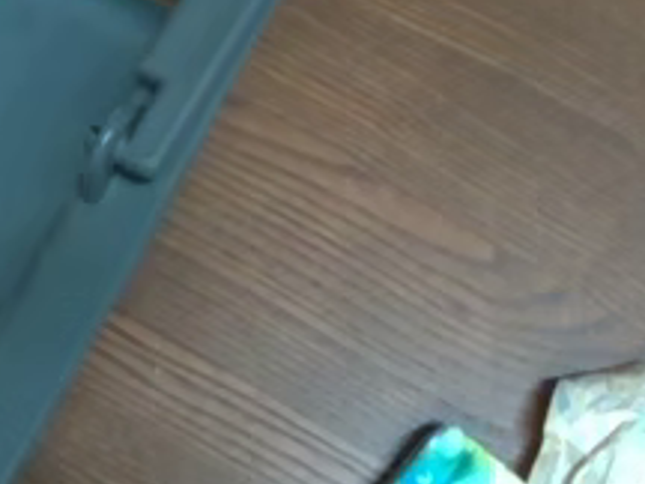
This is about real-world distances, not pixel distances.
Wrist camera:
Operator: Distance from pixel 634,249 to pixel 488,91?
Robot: 4.4 in
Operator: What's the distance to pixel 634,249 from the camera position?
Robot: 19.7 in
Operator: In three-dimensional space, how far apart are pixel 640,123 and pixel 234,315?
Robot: 9.3 in
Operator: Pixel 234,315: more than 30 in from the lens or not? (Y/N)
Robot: N
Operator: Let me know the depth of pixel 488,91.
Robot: 20.1 in
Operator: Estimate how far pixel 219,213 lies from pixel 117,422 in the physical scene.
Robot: 4.4 in
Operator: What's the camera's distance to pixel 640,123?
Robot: 20.4 in
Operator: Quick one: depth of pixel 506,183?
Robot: 19.7 in
